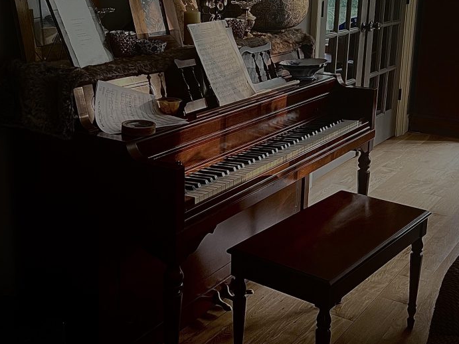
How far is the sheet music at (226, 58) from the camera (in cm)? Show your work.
Endpoints: (206, 21), (237, 101)
Actual size ≈ 31.5 cm
Size in pixels = √((237 - 206)² + (101 - 21)²) = 86 px
Focal length ≈ 630 px
Distance from the camera = focal length · actual size / size in pixels = 630 · 31.5 / 86 = 230.8 cm
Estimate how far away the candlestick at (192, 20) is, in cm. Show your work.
Endpoints: (191, 9), (191, 44)
Actual size ≈ 14.1 cm
Size in pixels = 44 - 9 = 35 px
Distance from the camera = focal length · actual size / size in pixels = 630 · 14.1 / 35 = 253.8 cm
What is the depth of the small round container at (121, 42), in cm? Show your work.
Endpoints: (106, 41), (137, 41)
Actual size ≈ 10.8 cm
Size in pixels = 137 - 106 = 31 px
Distance from the camera = focal length · actual size / size in pixels = 630 · 10.8 / 31 = 219.5 cm
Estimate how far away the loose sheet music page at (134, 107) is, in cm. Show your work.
Endpoints: (94, 93), (187, 122)
Actual size ≈ 31.1 cm
Size in pixels = √((187 - 94)² + (122 - 93)²) = 97 px
Distance from the camera = focal length · actual size / size in pixels = 630 · 31.1 / 97 = 202.0 cm
